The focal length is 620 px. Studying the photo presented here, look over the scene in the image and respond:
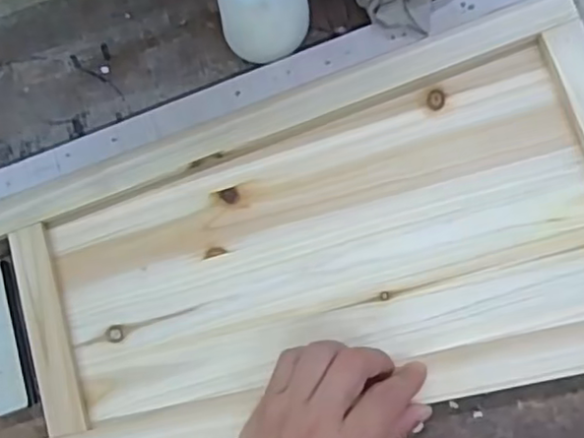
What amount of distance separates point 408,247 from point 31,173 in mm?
286

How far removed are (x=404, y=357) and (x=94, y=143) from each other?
0.896 ft

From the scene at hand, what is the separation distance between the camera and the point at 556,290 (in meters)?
0.44

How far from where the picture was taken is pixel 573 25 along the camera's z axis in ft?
1.56

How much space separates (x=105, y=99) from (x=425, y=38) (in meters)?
0.24

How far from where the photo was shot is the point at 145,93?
0.49 meters

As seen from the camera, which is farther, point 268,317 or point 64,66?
point 64,66

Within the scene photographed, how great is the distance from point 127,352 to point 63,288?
0.07 m

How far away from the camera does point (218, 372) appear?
0.43 metres

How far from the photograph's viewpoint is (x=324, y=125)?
466mm

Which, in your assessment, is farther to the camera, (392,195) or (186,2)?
(186,2)

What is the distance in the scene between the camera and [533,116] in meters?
0.47

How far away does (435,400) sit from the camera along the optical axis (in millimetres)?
415

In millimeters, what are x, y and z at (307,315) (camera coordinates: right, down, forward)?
(9, 68, 437)

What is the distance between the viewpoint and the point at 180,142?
46.4 cm

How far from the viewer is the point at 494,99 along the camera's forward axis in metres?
0.48

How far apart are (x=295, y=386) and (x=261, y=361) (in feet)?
0.19

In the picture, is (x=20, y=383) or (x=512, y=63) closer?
(x=20, y=383)

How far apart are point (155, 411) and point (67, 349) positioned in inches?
3.09

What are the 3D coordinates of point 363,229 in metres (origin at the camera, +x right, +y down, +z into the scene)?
(0.047, 0.009, 0.446)

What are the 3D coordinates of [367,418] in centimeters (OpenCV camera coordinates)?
(4.3, 11.7, 36.4)
